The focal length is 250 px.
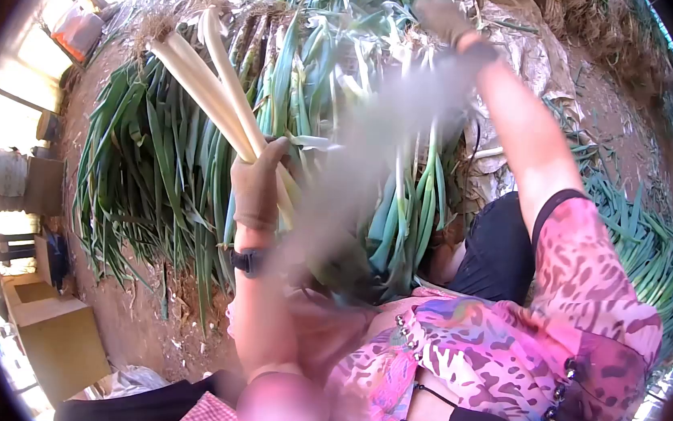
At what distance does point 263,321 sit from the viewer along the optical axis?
282 mm

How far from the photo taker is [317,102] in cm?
58.5

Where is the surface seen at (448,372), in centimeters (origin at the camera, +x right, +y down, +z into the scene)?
(10.1, 15.0, 17.5)

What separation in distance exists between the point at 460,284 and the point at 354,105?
50.4 centimetres

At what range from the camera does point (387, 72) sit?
0.606 meters

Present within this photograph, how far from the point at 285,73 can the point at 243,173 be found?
0.172 metres

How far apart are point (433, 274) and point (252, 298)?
0.687 metres

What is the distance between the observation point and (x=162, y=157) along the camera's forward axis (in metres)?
0.467

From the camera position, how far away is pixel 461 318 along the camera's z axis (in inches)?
9.54

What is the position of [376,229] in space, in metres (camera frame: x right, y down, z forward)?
(0.092, 0.044, 0.564)

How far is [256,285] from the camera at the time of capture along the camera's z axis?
28.5 cm

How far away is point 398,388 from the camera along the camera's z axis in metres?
0.189

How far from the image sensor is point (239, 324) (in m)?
0.284

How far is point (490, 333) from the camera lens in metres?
0.188

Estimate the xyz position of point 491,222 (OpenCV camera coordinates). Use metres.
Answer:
(0.323, 0.025, 0.447)
